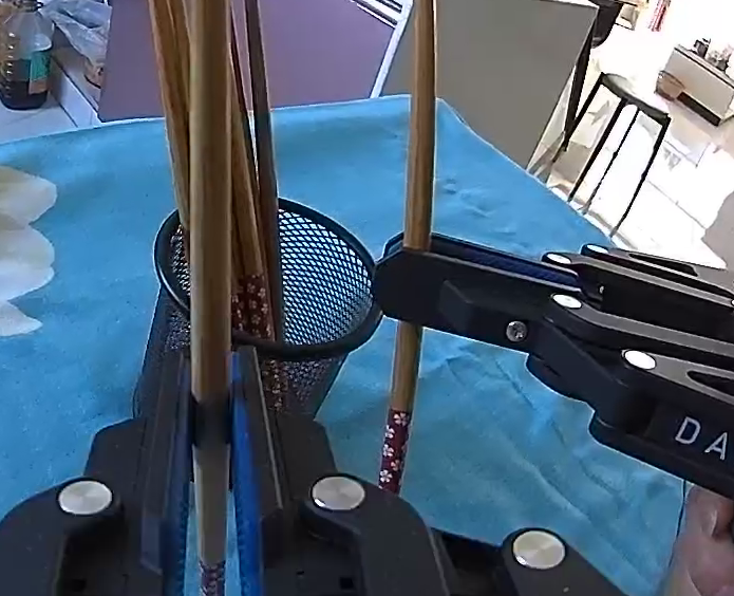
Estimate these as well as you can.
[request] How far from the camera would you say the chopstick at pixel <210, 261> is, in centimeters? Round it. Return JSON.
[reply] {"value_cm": 11}
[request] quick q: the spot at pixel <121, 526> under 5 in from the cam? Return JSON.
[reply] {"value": true}
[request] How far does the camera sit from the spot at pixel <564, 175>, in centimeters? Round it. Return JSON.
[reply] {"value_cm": 294}
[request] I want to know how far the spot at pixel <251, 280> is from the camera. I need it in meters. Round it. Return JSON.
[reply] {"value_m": 0.25}
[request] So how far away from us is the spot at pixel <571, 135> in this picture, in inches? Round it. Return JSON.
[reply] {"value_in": 122}
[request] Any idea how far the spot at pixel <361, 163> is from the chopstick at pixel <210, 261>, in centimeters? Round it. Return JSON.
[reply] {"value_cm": 41}
